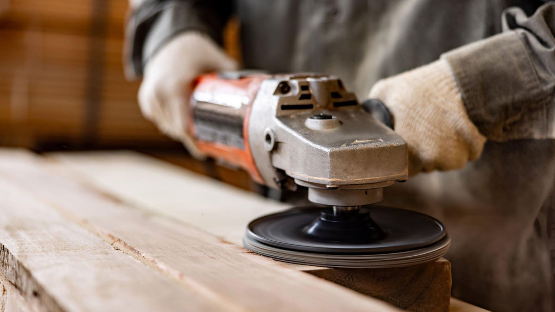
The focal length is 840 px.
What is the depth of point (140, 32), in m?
1.137
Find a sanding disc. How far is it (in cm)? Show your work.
Location: (343, 248)
Edge pixels: (244, 237), (449, 240)
Size in pixels = √((449 − 244)² + (240 − 237)²) = 205 px
Actual size ≈ 16.7 cm
Depth = focal length × actual size / size in pixels = 840 × 16.7 / 205 = 68.4 cm
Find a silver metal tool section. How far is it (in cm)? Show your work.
Location: (321, 136)
Edge pixels: (252, 107), (407, 173)
Size in pixels = √((407 − 252)² + (173 − 107)²) = 168 px
Actual size ≈ 13.8 cm
Depth = focal length × actual size / size in pixels = 840 × 13.8 / 168 = 69.0 cm
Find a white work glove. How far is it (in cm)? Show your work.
Location: (179, 81)
Edge pixels: (159, 128), (200, 32)
Size in pixels = √((200 − 159)² + (128 − 32)²) = 104 px
Actual size ≈ 12.9 cm
Depth = focal length × actual size / size in pixels = 840 × 12.9 / 104 = 104.2 cm
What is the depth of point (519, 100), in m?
0.732
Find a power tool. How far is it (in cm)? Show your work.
Location: (318, 163)
Edge pixels: (201, 76), (427, 260)
Size in pixels = √((427 − 201)² + (260 − 76)²) = 291 px
Actual size ≈ 24.5 cm
Depth = focal length × actual size / size in pixels = 840 × 24.5 / 291 = 70.7 cm
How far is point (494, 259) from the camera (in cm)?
84.5
